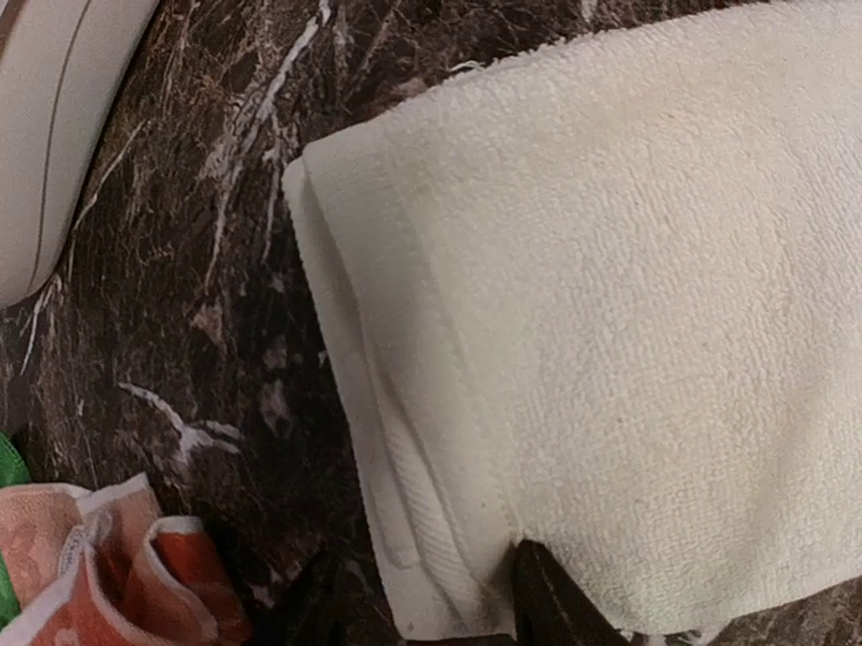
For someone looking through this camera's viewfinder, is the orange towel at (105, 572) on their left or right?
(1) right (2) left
(2)
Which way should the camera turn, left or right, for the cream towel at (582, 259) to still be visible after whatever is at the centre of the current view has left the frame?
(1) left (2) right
(2)
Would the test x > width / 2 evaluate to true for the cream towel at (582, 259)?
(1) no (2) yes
(2)
